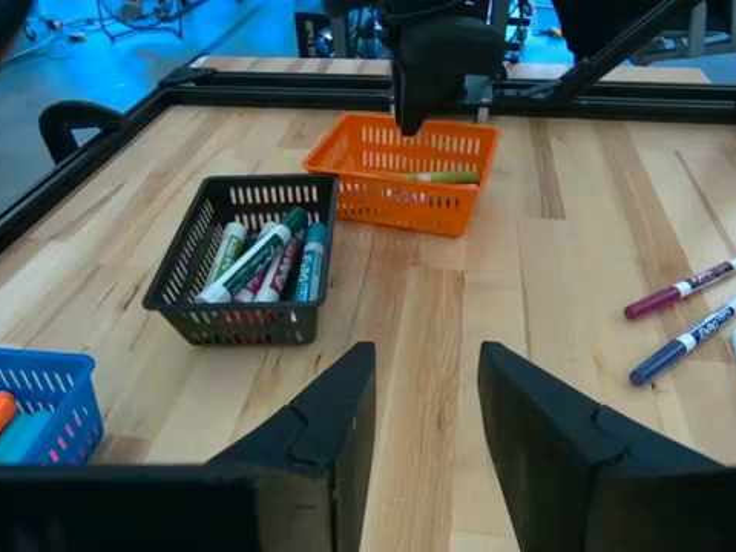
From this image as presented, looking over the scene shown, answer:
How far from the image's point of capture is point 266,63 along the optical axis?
767 millimetres

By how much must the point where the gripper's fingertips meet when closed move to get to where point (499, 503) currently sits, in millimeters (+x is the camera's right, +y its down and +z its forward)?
(54, 98, 145)

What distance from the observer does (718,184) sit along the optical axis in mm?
468

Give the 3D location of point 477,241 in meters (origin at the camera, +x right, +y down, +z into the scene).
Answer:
(0.094, -0.029, 0.422)

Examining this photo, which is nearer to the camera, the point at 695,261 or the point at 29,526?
the point at 29,526

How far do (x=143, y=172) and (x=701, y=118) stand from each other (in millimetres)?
635

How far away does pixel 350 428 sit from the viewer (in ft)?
0.225

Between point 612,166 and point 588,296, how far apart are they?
0.209 m

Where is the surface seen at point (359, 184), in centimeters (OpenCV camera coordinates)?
(-0.7, -7.6, 41.7)

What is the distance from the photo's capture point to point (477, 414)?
295mm

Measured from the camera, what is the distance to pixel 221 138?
0.596 m

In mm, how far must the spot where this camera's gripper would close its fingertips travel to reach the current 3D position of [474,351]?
232

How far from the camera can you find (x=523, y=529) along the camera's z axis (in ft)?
0.264

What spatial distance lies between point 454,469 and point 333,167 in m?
0.297

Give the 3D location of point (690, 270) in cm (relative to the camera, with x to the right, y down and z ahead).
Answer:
(25.3, -0.4, 37.8)

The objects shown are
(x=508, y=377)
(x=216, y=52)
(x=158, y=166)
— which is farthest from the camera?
(x=216, y=52)

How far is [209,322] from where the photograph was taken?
1.059 ft

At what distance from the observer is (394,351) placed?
0.335 metres

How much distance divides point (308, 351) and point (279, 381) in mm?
29

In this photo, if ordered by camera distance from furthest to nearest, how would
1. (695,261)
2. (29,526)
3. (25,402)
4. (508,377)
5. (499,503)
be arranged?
(695,261) > (25,402) > (499,503) > (508,377) > (29,526)

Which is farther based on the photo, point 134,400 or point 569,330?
point 569,330

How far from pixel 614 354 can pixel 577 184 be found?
0.217 metres

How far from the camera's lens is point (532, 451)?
0.076 meters

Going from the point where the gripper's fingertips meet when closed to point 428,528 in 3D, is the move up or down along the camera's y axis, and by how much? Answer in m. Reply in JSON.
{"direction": "down", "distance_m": 0.107}

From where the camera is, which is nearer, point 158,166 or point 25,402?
point 25,402

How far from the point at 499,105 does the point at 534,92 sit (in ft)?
0.148

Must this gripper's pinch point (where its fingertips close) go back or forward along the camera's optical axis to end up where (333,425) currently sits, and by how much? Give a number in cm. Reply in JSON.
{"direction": "back", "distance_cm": 4.1}
